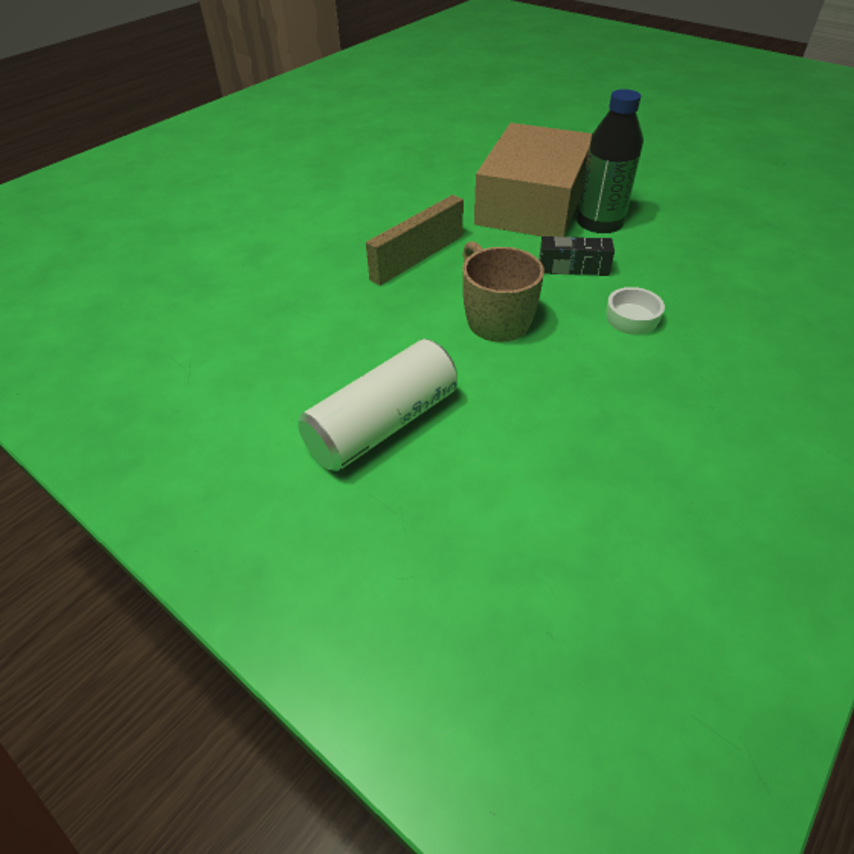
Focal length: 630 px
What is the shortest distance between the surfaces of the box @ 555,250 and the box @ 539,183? 4.4 centimeters.
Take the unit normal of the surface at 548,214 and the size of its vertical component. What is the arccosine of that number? 90 deg.
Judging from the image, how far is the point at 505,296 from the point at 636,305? 16.3 centimeters.
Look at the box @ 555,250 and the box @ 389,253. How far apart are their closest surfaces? 9.8 centimeters.
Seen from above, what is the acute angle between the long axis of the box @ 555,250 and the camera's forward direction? 84 deg.
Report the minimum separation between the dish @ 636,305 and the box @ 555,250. 4.7 centimeters.
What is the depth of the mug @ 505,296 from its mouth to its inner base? 5.7 centimeters.
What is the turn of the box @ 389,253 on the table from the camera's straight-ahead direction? 45 deg.
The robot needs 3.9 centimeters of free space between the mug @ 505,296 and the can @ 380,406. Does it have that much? Yes.
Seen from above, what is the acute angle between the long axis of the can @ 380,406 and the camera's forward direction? 48 deg.
